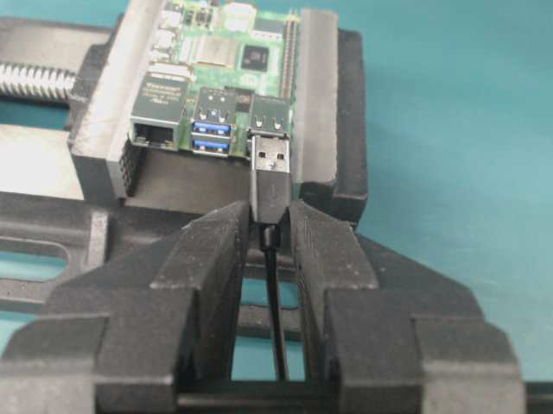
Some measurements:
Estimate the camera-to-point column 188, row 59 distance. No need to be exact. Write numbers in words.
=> twenty-two centimetres
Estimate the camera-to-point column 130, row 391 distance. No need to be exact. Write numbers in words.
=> seven centimetres
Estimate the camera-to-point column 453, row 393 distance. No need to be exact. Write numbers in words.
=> seven centimetres
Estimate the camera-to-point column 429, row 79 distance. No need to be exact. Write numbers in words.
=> thirty-four centimetres
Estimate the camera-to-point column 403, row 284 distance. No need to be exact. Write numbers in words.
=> nine centimetres
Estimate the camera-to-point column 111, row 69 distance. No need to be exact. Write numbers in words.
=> twenty-two centimetres
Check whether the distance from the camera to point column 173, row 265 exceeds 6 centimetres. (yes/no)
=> yes
